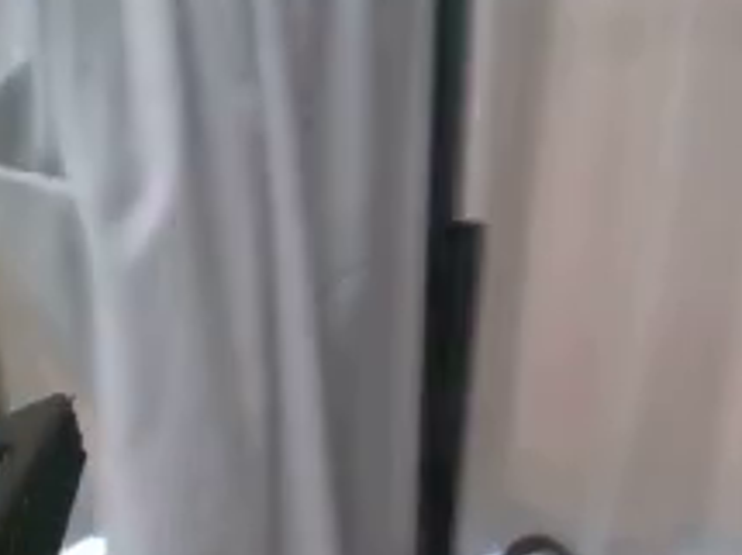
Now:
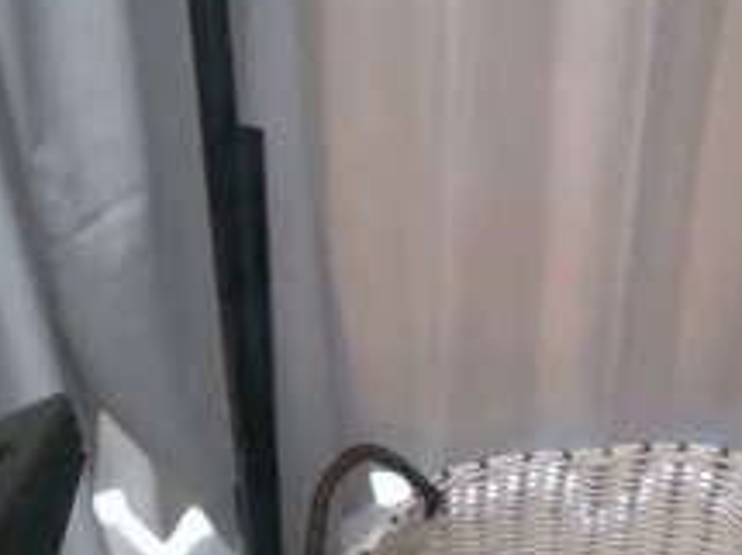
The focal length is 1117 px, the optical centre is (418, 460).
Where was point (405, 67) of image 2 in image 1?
[615, 170]
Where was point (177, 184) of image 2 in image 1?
[396, 268]
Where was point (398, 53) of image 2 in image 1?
[610, 156]
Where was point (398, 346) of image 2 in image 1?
[575, 439]
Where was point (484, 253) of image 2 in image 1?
[672, 357]
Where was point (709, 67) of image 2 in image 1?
out of view
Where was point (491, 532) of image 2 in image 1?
out of view
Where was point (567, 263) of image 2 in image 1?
out of view
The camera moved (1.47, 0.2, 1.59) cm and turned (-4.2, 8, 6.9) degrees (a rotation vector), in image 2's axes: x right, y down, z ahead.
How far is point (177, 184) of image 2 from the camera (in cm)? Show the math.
Match in image 1: (396, 268)
Lens distortion: small
With the camera's turn undone = (396, 268) rotated by (4.2, -8, -6.9) degrees = (208, 193)
Disparity in x = 208 - 177 = 31 px
Pixels from centre = 208 - 418 = -210 px
Depth = (focal length * move right - pixels from centre * move ahead) / disparity = (1117 * 1.47 - (-210) * 1.59) / 31 = (1641.99 - (-333.9)) / 31 = 1975.89 / 31 = 63.7 cm
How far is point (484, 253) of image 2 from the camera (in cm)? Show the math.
Match in image 1: (672, 357)
Lens distortion: small
With the camera's turn undone = (672, 357) rotated by (4.2, -8, -6.9) degrees = (495, 257)
Disparity in x = 495 - 484 = 11 px
Pixels from centre = 495 - 418 = 77 px
Depth = (focal length * move right - pixels from centre * move ahead) / disparity = (1117 * 1.47 - 77 * 1.59) / 11 = (1641.99 - 122.43) / 11 = 1519.56 / 11 = 138.1 cm
